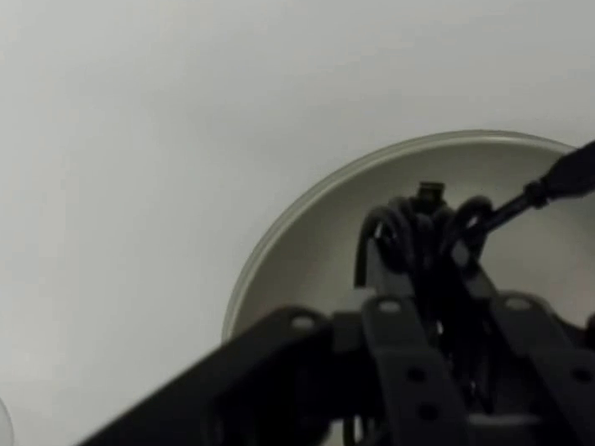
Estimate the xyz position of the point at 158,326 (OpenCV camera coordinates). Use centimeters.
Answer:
(-7.4, 5.5, 33.2)

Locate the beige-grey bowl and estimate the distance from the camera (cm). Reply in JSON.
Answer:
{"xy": [569, 268], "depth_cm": 30.1}

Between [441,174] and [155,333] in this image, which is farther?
[155,333]

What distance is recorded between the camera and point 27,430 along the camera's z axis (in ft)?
1.16

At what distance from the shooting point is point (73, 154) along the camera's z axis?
0.30 meters

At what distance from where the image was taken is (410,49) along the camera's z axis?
0.29m

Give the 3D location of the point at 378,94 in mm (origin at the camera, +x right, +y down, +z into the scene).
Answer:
(39, -61, 292)

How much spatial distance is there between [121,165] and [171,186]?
0.03 m

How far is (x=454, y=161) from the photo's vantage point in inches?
10.70

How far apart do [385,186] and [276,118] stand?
0.204 feet

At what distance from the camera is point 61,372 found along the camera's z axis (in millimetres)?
342

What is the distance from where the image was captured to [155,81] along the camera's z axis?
0.961 feet

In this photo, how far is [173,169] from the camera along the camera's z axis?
12.04 inches

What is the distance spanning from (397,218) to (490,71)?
15.8 cm

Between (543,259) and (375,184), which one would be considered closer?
(375,184)

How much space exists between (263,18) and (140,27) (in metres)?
0.06

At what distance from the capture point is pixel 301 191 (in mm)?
308

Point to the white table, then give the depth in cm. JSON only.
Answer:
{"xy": [21, 118], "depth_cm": 30.0}

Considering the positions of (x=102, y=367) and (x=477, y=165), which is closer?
(x=477, y=165)
